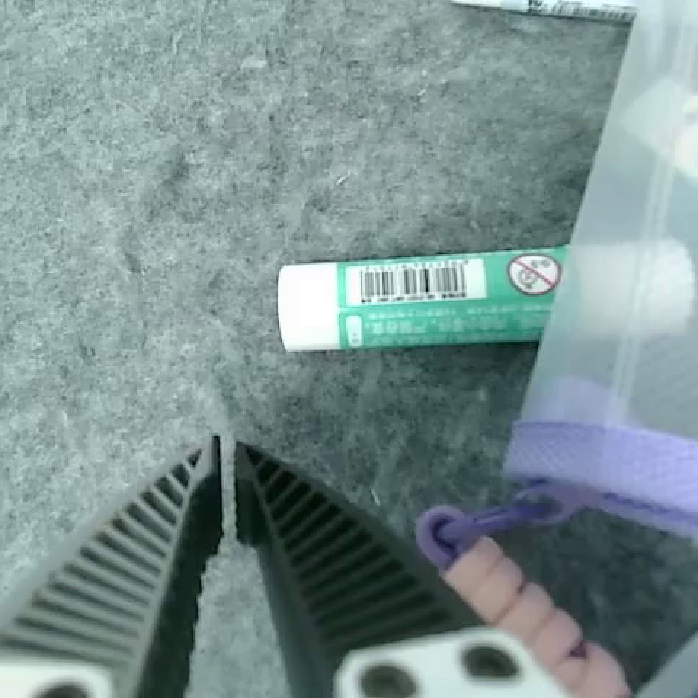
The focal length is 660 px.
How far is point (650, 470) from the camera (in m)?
0.092
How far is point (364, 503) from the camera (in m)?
0.146
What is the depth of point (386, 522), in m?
0.145
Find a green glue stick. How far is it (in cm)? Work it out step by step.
Pixel: (487, 297)
Edge pixels: (420, 258), (426, 345)
Apparent size = √((426 - 420)² + (345 - 258)²) = 87 px
True size ≈ 1.9 cm
Distance = focal length × true size / apparent size = 660 × 1.9 / 87 = 14.4 cm
